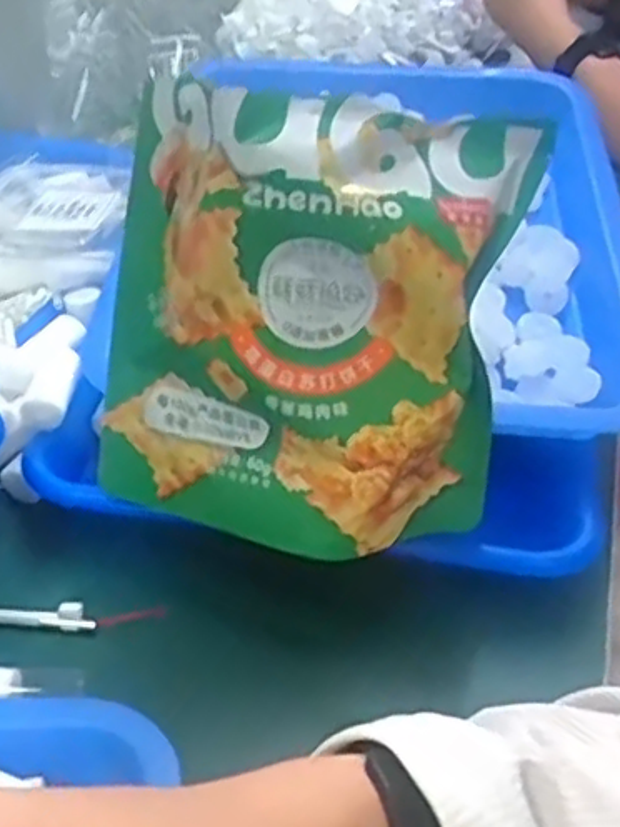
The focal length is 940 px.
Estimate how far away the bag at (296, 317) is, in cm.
34.7
